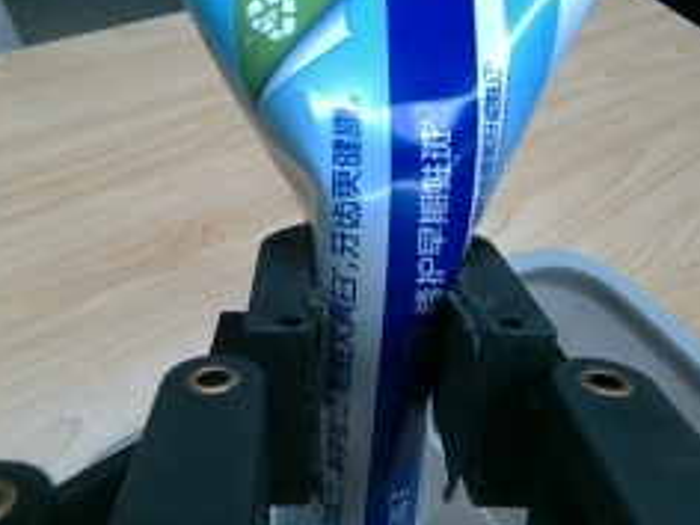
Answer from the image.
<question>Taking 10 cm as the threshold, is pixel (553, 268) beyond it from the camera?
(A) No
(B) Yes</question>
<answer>B</answer>
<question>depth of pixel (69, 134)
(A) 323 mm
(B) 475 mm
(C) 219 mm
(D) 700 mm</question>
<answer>A</answer>
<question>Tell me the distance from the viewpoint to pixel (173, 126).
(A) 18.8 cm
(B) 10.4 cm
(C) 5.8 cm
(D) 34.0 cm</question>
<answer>D</answer>
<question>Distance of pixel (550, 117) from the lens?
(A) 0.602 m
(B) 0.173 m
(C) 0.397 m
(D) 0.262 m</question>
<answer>C</answer>
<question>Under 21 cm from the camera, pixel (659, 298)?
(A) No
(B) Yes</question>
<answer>A</answer>
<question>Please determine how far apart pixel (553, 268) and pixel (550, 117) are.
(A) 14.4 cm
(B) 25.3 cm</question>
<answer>B</answer>
